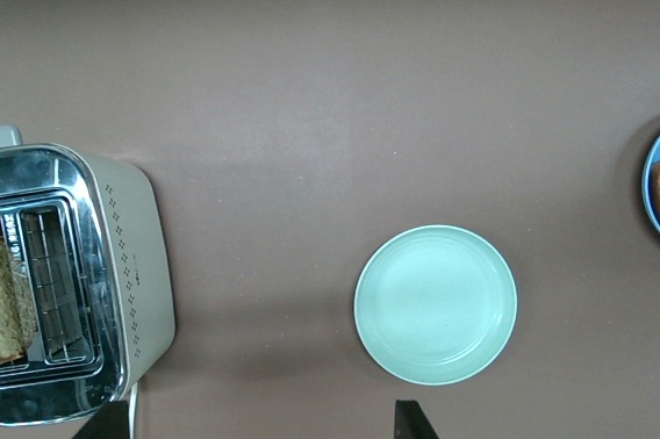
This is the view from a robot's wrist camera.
Does a leftward translation of the gripper move it toward the blue plate located at <436, 297>? Write 1 for yes and 0 for no.
0
do the fingertips overshoot the blue plate located at <436, 297> when the gripper goes 51 centimetres forward? Write 1 for yes and 0 for no.
1
